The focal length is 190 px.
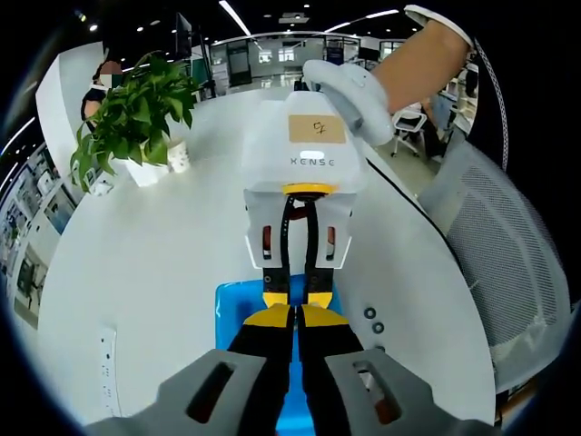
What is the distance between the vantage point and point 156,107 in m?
0.29

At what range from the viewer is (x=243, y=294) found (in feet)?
0.64

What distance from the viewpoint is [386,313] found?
7.76 inches

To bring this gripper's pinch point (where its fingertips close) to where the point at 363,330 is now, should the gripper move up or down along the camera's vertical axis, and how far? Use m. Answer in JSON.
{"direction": "down", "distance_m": 0.072}

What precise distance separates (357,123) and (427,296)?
245mm

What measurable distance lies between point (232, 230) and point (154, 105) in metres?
0.33

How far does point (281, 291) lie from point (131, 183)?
0.61 meters

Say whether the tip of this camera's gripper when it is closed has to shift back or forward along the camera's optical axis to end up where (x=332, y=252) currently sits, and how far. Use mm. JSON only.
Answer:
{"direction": "forward", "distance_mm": 35}

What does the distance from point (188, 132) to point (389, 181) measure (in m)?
0.78

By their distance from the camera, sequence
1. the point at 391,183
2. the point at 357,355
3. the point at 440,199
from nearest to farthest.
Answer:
the point at 357,355 < the point at 440,199 < the point at 391,183

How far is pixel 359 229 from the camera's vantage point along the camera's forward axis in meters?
0.29

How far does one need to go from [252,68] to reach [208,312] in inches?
233.21

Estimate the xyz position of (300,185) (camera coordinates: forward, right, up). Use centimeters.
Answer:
(8.7, 0.3, 1.5)

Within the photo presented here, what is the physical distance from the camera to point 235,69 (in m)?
4.03

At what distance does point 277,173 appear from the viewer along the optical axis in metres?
0.08

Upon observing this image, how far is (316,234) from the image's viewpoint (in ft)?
0.49

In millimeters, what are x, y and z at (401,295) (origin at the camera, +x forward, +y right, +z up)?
(210, 140, -101)

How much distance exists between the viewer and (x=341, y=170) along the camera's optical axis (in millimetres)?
80

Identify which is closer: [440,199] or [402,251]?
[402,251]

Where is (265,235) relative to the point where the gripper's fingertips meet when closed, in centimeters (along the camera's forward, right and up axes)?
(3.4, -2.7, 4.5)

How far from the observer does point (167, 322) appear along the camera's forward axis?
0.624 feet

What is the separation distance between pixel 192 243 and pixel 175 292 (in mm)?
88

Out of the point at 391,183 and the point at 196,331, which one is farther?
the point at 391,183

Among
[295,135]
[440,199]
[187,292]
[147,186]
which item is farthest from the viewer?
[147,186]

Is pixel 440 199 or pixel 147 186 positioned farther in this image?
pixel 147 186

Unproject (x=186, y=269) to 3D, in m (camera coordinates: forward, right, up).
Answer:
(0.250, -0.163, -0.076)

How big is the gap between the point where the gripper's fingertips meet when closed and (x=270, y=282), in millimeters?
42
